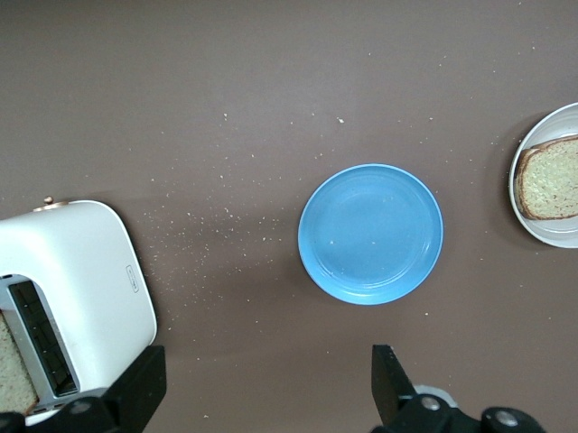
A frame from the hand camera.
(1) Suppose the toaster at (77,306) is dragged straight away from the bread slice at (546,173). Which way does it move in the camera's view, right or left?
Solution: left
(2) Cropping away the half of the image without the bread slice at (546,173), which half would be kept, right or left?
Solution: right
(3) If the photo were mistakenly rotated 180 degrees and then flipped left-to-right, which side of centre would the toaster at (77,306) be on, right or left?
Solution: left
